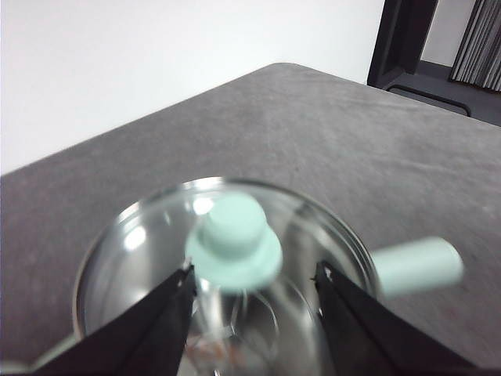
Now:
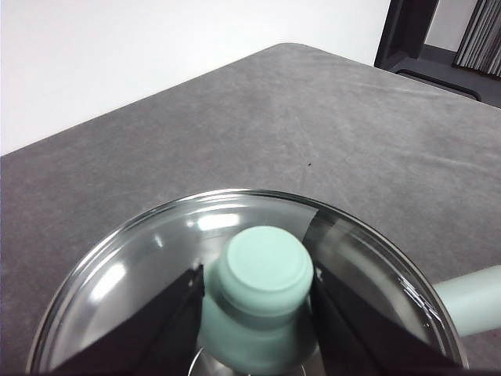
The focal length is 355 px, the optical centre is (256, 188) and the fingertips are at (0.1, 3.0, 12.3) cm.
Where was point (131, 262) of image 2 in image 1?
[148, 229]
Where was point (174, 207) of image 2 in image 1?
[178, 189]
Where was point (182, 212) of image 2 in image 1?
[184, 194]
